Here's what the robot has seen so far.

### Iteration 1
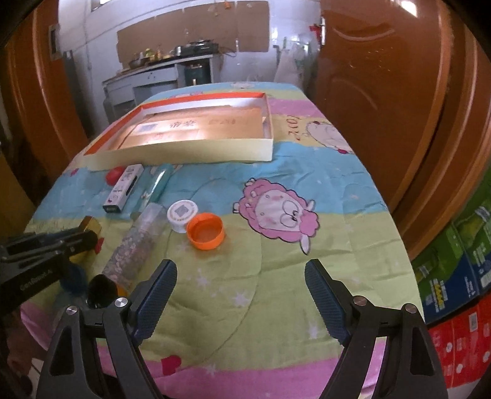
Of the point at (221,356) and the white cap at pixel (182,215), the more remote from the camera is the white cap at pixel (182,215).

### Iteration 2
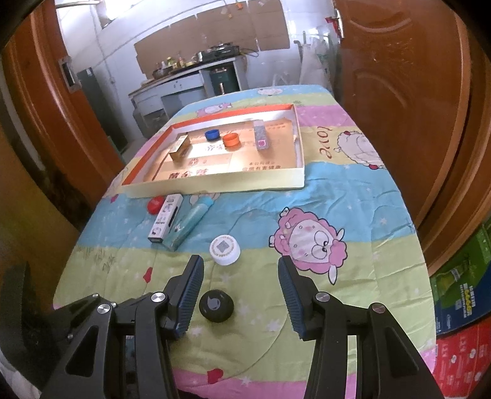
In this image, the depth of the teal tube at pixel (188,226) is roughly 223mm.
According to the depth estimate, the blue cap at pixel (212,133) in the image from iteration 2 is 365mm from the camera.
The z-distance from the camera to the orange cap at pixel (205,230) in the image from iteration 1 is 157mm.

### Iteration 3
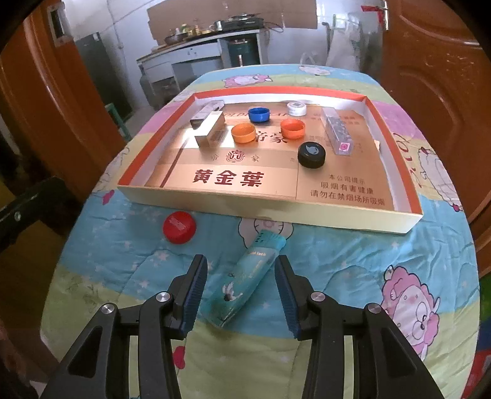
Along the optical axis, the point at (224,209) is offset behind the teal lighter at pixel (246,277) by 37mm.
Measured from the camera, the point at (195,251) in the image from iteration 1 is 148mm away.
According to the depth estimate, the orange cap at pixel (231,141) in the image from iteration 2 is 329mm from the camera.
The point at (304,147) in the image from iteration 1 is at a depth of 261mm.
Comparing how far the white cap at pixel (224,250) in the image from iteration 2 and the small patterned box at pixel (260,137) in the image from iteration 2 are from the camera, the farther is the small patterned box.
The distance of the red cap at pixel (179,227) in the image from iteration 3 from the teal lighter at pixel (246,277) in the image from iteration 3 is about 74mm.
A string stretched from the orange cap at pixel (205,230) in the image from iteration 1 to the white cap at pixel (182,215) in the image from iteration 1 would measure 26mm.
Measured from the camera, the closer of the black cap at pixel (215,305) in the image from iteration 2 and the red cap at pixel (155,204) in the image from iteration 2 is the black cap.
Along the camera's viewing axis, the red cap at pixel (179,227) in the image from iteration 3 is 161mm out.
